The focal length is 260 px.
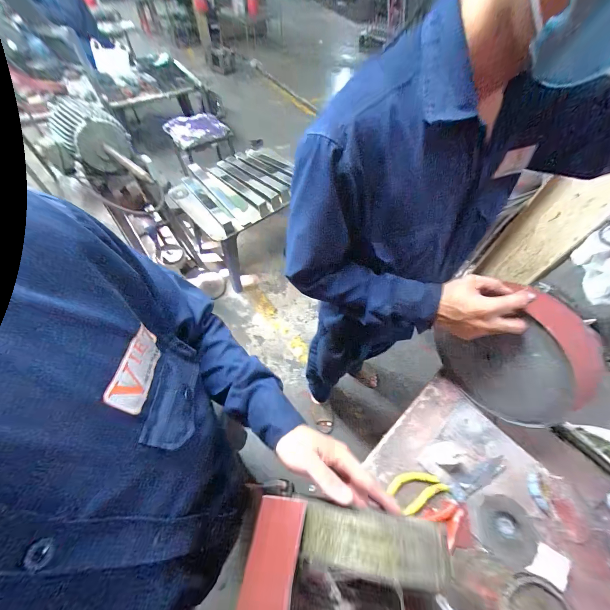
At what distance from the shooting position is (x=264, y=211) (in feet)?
4.823

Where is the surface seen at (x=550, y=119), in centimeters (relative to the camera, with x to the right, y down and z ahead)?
(38.0, -28.7, 40.4)

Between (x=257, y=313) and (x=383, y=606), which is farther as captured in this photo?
(x=257, y=313)

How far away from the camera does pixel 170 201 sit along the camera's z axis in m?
1.571

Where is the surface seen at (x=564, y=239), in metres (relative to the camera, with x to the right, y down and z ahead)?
(0.878, -0.220, 0.883)

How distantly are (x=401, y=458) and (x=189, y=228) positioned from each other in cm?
218.9

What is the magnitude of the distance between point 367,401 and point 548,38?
56.97 inches

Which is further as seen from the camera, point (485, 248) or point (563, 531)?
point (485, 248)

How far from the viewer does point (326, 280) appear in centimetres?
46.6

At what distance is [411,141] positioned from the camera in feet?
1.094

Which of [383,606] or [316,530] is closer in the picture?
[316,530]

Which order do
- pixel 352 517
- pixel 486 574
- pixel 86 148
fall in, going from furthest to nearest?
pixel 86 148 > pixel 486 574 > pixel 352 517

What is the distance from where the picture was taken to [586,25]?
268 millimetres

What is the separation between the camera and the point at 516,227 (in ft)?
3.228

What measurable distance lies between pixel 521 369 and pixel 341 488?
1.223 ft

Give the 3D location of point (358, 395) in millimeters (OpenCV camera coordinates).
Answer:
(304, 512, 1480)

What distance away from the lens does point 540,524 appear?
1.423 ft

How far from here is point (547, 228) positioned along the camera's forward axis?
90.9 cm

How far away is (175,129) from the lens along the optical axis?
1.852 m

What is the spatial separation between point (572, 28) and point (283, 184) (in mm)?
1401

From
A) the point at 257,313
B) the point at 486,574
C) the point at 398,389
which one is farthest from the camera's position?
the point at 257,313

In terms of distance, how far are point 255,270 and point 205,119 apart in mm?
1152

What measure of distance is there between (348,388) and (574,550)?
3.604 feet
